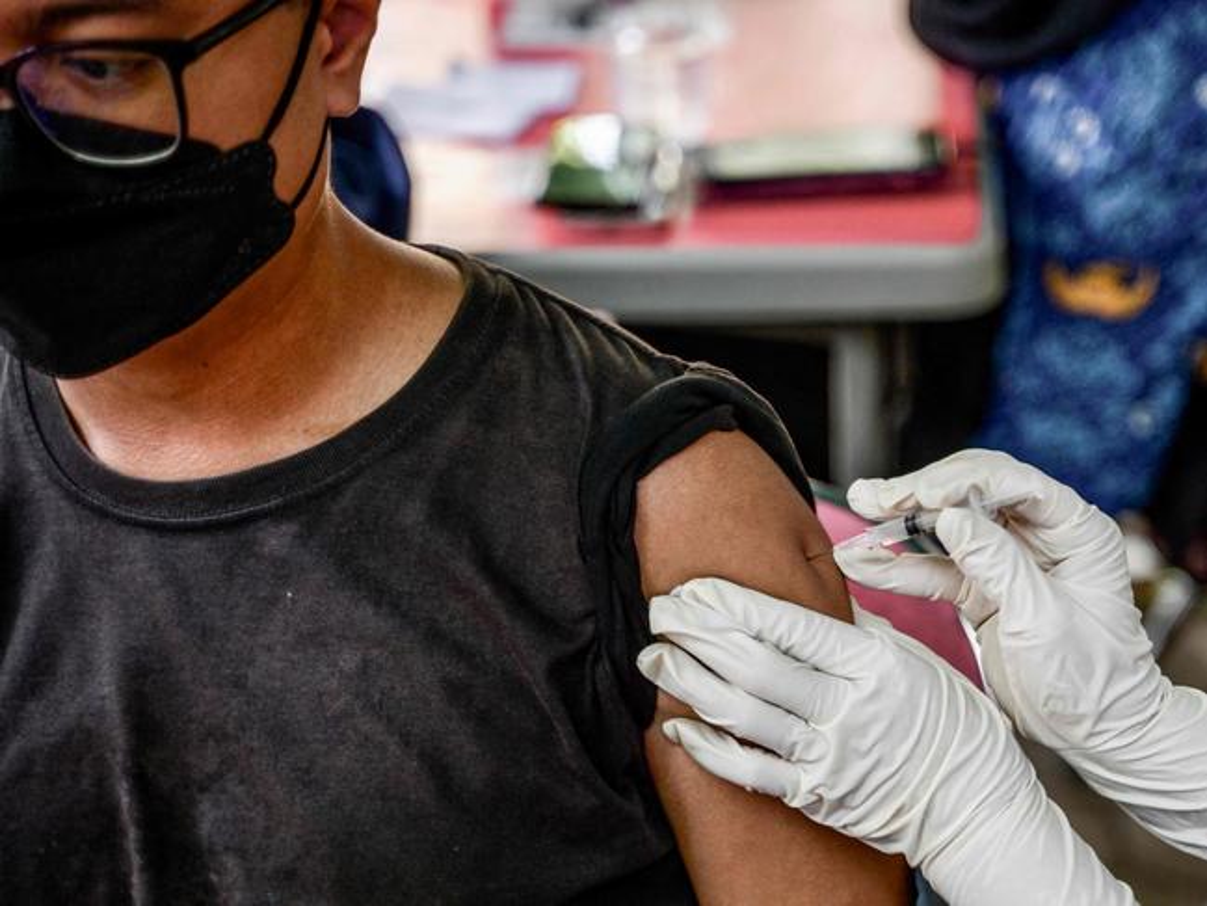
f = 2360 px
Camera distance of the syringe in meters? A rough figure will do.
1.2
